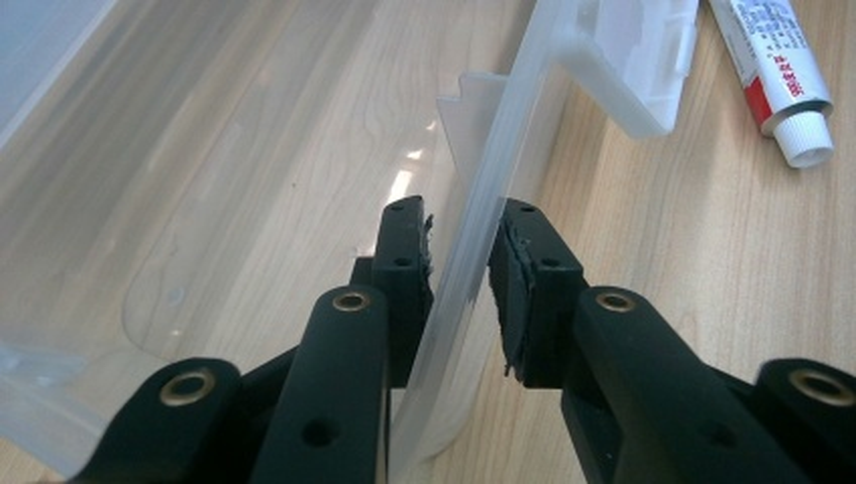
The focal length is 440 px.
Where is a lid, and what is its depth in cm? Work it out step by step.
Pixel: (800, 134)
Edge pixels: (796, 116), (812, 164)
Size in the image = √((812 − 796)² + (164 − 116)²) = 51 px
Actual size ≈ 1.9 cm
Depth = focal length × actual size / size in the image = 440 × 1.9 / 51 = 16.4 cm
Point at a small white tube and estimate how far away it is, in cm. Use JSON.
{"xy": [786, 89], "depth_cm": 16.2}
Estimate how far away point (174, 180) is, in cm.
23.5
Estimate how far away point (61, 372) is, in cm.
20.0
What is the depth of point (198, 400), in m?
0.056
